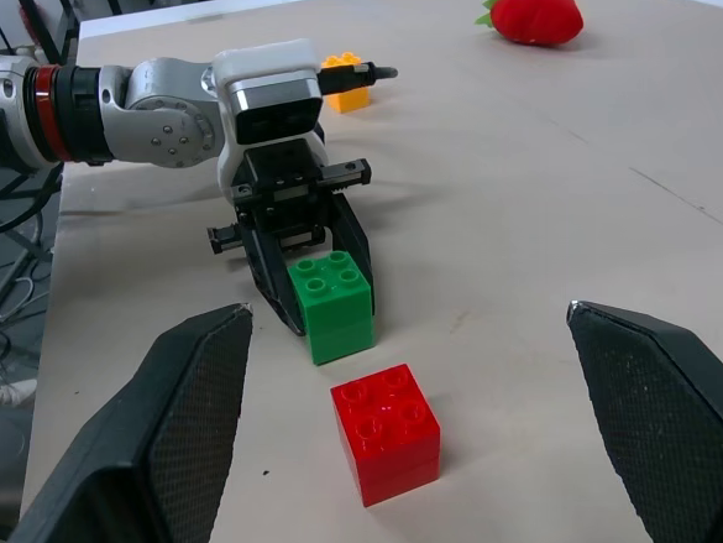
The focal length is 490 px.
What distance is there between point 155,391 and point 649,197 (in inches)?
12.96

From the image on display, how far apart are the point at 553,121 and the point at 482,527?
334mm

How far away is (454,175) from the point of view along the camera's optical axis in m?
0.346

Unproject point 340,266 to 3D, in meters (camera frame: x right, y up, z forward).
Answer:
(-0.009, 0.002, 0.224)

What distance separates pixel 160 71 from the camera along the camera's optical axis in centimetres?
28.5

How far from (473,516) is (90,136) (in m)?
0.281

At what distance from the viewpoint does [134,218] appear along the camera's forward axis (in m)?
0.337

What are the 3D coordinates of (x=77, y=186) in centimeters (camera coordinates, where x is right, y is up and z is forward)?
(-22.1, 6.7, 37.9)

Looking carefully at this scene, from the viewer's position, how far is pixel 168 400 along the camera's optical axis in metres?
0.065

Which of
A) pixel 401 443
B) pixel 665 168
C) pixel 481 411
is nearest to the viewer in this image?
pixel 401 443

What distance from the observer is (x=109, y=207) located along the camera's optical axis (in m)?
0.351

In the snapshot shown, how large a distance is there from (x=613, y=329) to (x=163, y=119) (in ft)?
0.897

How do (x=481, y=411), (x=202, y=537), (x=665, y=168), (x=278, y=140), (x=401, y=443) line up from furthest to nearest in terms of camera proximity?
1. (x=665, y=168)
2. (x=278, y=140)
3. (x=481, y=411)
4. (x=401, y=443)
5. (x=202, y=537)

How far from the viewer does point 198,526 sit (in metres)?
0.071

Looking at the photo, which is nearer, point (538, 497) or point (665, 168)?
point (538, 497)

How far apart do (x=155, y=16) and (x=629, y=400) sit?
0.855 meters

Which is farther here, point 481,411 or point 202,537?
point 481,411

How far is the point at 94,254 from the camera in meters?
0.309

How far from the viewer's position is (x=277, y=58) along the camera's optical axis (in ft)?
0.706

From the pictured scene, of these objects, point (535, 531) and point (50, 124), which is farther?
point (50, 124)

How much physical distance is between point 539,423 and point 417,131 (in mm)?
271

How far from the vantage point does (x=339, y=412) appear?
0.171 metres

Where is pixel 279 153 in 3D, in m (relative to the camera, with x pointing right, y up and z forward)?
(-0.044, 0.065, 0.268)
